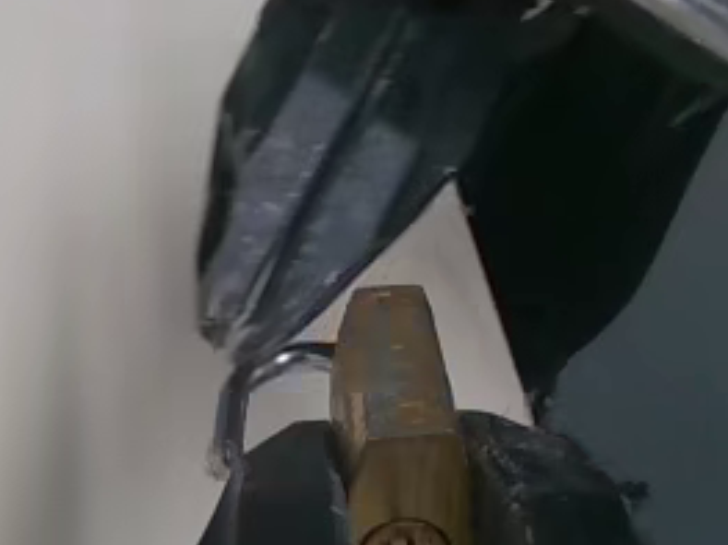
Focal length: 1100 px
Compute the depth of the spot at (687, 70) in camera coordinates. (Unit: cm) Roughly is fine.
That's 17 cm.
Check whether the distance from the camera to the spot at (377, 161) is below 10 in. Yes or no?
yes
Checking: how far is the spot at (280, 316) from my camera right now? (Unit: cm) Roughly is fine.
I'd estimate 11 cm.
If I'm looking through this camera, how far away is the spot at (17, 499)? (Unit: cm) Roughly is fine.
The spot at (17, 499) sits about 25 cm away.
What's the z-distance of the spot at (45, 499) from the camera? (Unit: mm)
About 249 mm.
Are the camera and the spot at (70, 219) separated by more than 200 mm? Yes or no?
yes
